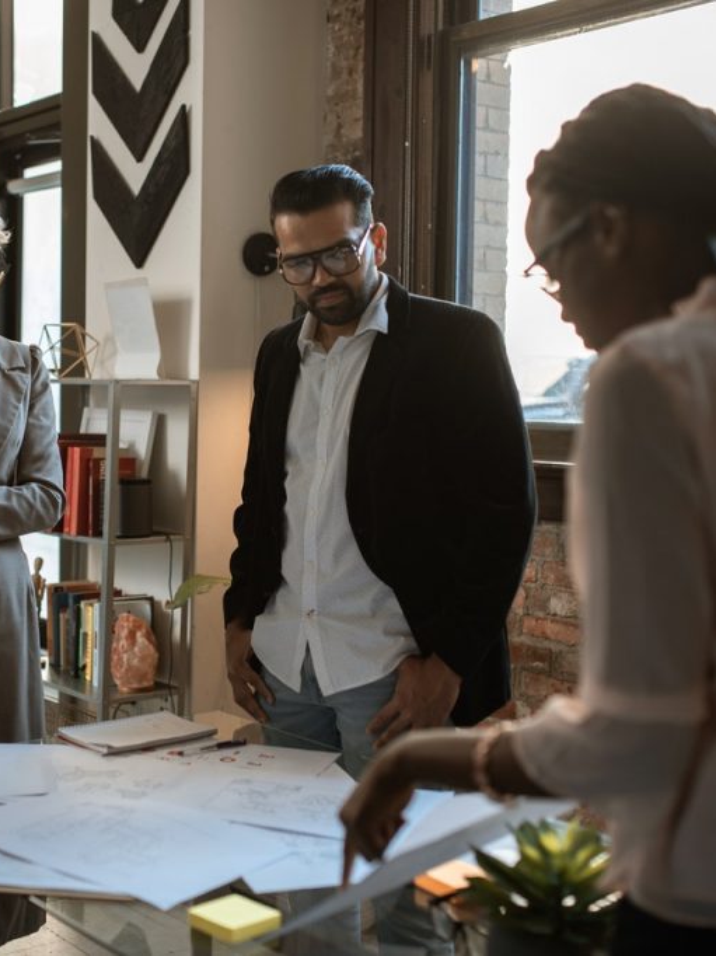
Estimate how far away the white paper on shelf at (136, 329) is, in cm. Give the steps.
Opposite edges: (128, 279), (138, 379)
Actual size ≈ 33.3 cm
Apparent size = √((138 - 128)² + (379 - 279)²) = 100 px
Focal length ≈ 1280 px
Distance from the camera = focal length · actual size / apparent size = 1280 · 33.3 / 100 = 426.2 cm
